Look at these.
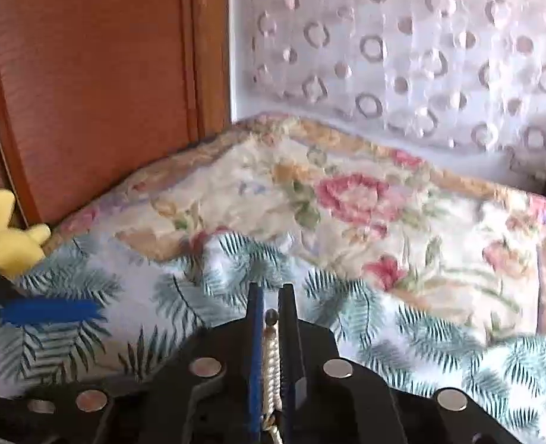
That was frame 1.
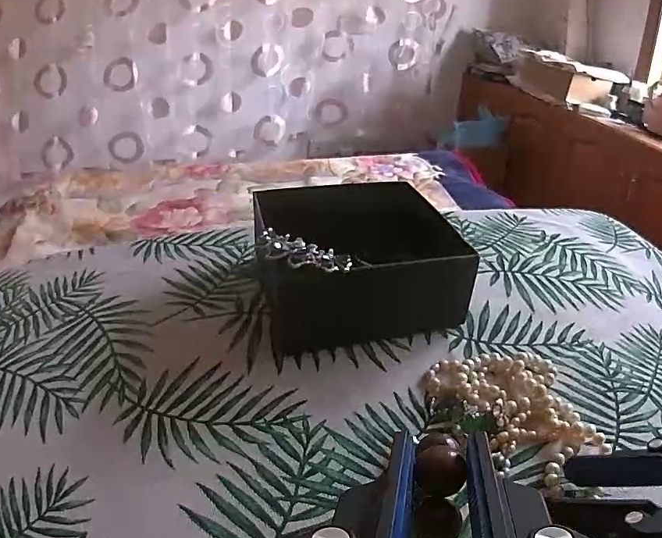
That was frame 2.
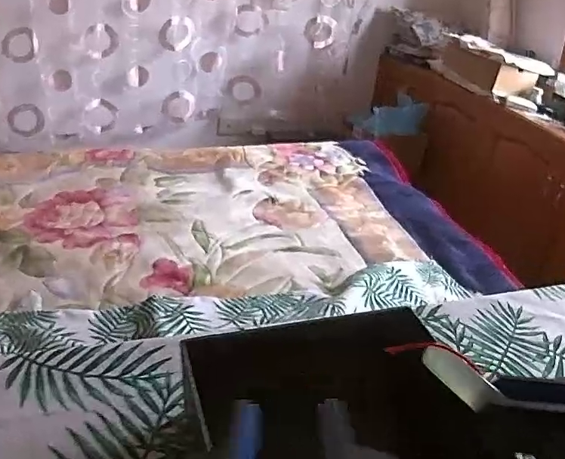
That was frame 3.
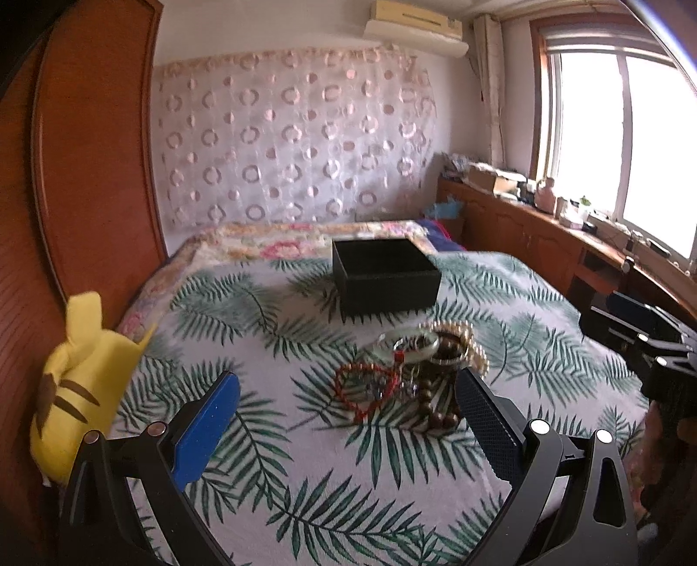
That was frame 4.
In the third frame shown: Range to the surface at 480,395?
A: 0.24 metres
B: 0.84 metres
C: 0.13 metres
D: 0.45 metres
C

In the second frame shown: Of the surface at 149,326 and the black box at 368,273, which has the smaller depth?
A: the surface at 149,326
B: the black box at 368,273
B

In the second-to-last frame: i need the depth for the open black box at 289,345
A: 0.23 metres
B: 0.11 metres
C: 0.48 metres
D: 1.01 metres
A

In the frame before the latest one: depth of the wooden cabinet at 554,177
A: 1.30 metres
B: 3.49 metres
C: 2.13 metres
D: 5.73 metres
A

